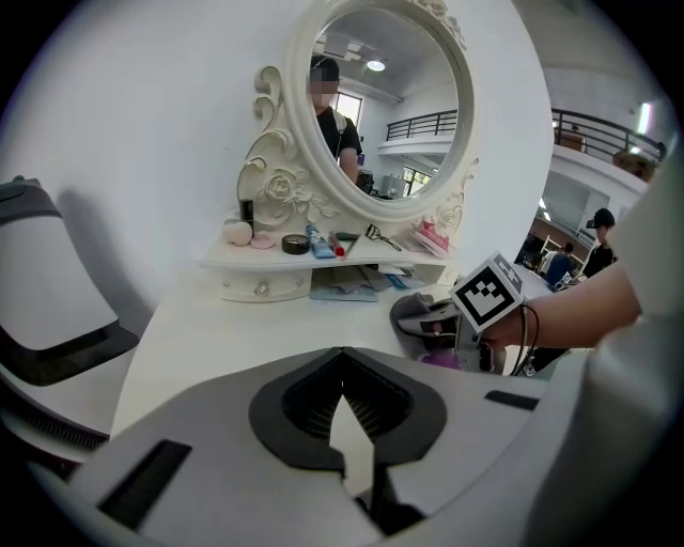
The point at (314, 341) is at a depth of 238 millimeters.
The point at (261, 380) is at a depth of 64 millimeters.
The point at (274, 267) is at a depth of 236 millimeters.
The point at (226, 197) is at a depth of 282 millimeters.
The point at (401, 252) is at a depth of 371 millimeters.
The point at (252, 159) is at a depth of 237 millimeters.
